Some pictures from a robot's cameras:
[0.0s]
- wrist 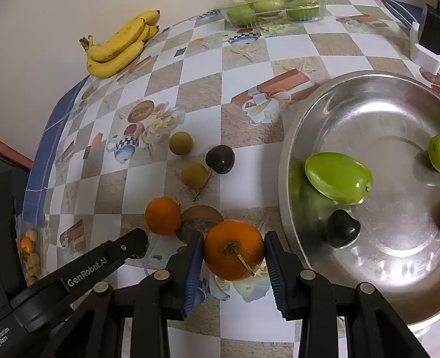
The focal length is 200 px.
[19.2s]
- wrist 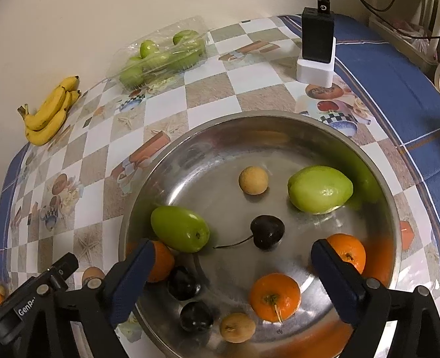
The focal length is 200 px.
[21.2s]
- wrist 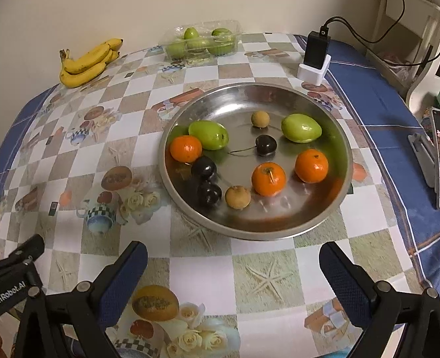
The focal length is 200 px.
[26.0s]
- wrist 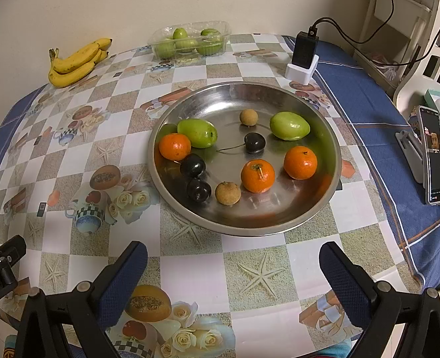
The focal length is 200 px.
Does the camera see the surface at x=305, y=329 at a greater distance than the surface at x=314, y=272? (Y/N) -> N
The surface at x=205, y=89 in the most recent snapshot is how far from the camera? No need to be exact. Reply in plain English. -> Seen from the camera, the surface at x=205, y=89 in the most recent snapshot lies at a depth of 29 centimeters.
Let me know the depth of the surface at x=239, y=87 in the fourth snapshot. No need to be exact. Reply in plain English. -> The surface at x=239, y=87 in the fourth snapshot sits 29 centimeters from the camera.
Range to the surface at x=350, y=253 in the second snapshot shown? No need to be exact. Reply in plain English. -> The distance between the camera and the surface at x=350, y=253 in the second snapshot shown comes out to 11 centimeters.
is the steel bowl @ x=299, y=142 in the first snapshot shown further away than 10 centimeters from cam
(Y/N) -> Y
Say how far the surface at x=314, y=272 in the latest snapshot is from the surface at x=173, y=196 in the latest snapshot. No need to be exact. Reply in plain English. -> The straight-line distance between the surface at x=314, y=272 in the latest snapshot and the surface at x=173, y=196 in the latest snapshot is 17 centimeters.
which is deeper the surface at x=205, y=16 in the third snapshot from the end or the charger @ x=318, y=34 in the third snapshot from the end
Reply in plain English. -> As for the surface at x=205, y=16 in the third snapshot from the end and the charger @ x=318, y=34 in the third snapshot from the end, the farther away is the surface at x=205, y=16 in the third snapshot from the end.
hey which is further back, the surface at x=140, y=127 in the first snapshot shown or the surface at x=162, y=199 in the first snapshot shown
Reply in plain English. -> From the camera's viewpoint, the farther of the surface at x=140, y=127 in the first snapshot shown and the surface at x=162, y=199 in the first snapshot shown is the surface at x=140, y=127 in the first snapshot shown.
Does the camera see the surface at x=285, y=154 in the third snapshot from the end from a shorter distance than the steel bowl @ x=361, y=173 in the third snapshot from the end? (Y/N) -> N
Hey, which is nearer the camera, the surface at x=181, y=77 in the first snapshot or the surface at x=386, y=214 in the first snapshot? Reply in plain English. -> Comparing how far the surface at x=181, y=77 in the first snapshot and the surface at x=386, y=214 in the first snapshot are from the camera, the nearer is the surface at x=386, y=214 in the first snapshot.
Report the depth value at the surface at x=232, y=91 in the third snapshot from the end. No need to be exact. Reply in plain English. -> From where the picture was taken, the surface at x=232, y=91 in the third snapshot from the end is about 25 centimeters away.
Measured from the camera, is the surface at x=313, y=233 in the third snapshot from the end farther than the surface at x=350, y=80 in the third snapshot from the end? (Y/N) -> N
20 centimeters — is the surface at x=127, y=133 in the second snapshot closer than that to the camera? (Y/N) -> N
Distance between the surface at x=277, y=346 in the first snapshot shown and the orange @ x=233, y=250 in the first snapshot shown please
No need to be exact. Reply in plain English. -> The distance of the surface at x=277, y=346 in the first snapshot shown from the orange @ x=233, y=250 in the first snapshot shown is about 11 centimeters.
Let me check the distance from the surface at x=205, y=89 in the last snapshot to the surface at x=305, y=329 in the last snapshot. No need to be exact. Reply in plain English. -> Measured in 3D, the distance from the surface at x=205, y=89 in the last snapshot to the surface at x=305, y=329 in the last snapshot is 33 centimeters.
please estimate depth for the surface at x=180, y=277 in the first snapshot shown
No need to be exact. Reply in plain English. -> The surface at x=180, y=277 in the first snapshot shown lies at roughly 8 centimeters from the camera.
